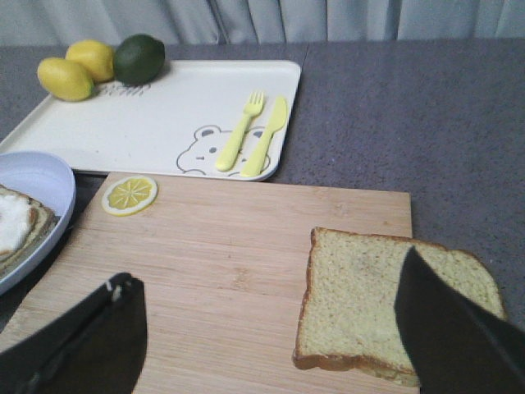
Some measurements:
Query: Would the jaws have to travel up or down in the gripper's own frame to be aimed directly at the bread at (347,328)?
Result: Move down.
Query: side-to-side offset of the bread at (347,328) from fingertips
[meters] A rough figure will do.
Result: That's 0.06 meters right.
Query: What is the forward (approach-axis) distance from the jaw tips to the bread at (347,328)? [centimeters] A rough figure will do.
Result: Close to 15 centimeters.
